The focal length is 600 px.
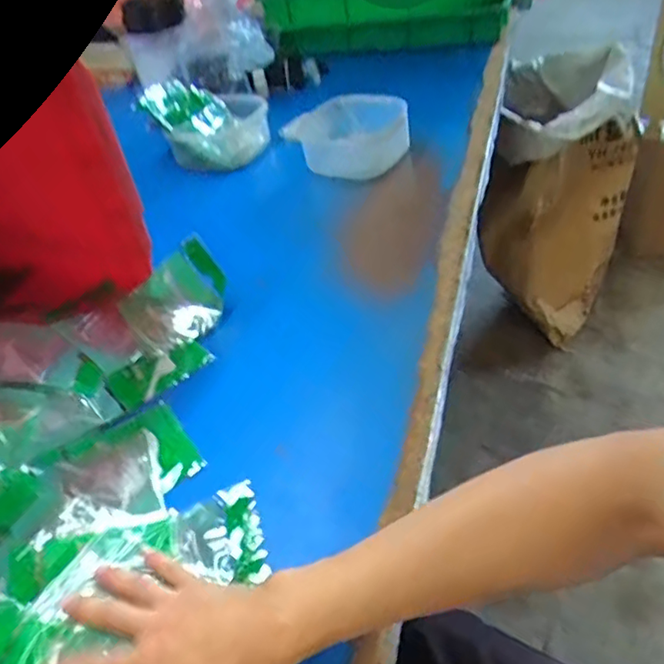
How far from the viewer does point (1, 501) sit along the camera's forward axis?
0.525 metres

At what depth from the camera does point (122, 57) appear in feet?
4.870

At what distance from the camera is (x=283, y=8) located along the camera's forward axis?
1406 millimetres

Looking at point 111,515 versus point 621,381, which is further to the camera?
point 621,381

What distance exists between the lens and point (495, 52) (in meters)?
1.421

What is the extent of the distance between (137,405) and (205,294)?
15.9cm

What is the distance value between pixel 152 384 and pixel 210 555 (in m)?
0.237

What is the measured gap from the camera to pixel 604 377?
5.303 feet

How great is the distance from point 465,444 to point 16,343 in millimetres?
1097

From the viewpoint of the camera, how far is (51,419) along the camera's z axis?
1.938 feet

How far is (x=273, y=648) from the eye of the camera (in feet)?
1.200

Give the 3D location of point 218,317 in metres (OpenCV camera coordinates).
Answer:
(-0.136, -0.017, 0.714)

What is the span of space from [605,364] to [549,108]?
105.4 centimetres

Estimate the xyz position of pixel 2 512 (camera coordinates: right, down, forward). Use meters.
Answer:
(-0.287, 0.157, 0.519)

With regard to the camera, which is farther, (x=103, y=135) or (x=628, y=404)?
(x=628, y=404)

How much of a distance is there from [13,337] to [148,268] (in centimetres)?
16.8

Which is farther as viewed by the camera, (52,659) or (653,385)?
(653,385)

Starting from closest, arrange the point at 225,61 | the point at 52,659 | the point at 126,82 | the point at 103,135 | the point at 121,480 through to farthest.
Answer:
the point at 52,659
the point at 121,480
the point at 103,135
the point at 225,61
the point at 126,82

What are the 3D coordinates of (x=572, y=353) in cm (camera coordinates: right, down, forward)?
(68.3, 6.1, 169.7)

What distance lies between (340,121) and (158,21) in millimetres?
654

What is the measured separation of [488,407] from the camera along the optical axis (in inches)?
61.08

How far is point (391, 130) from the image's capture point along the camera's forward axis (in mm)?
1038

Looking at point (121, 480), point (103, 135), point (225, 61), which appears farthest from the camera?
point (225, 61)
